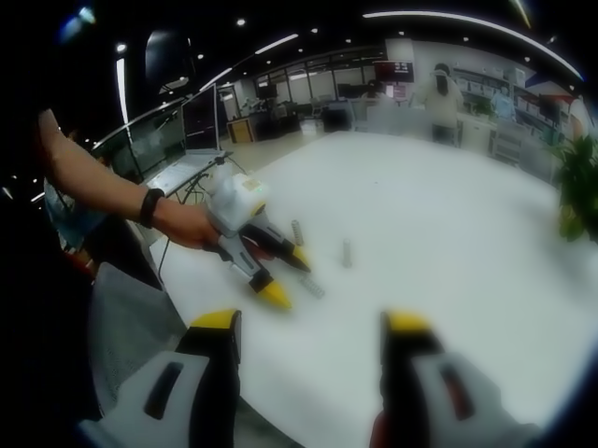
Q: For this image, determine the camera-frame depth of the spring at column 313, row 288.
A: The distance from the camera to the spring at column 313, row 288 comes out to 0.31m.
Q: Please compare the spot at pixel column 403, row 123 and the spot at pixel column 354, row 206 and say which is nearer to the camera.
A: Weighing the spot at pixel column 403, row 123 against the spot at pixel column 354, row 206 for camera distance, the nearer is the spot at pixel column 354, row 206.
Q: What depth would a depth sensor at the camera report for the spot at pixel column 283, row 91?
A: From the lens, the spot at pixel column 283, row 91 is about 5.01m away.
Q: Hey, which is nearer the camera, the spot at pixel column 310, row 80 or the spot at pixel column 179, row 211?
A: Between the spot at pixel column 310, row 80 and the spot at pixel column 179, row 211, the one closer to the camera is the spot at pixel column 179, row 211.
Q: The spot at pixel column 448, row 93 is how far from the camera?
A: The spot at pixel column 448, row 93 has a depth from the camera of 1.41m.
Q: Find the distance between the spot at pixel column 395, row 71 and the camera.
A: The spot at pixel column 395, row 71 is at a depth of 2.18m.
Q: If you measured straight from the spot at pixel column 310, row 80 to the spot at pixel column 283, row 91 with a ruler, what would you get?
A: The spot at pixel column 310, row 80 and the spot at pixel column 283, row 91 are 0.90m apart.
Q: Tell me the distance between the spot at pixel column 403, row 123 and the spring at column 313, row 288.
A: The Euclidean distance from the spot at pixel column 403, row 123 to the spring at column 313, row 288 measures 1.25m.
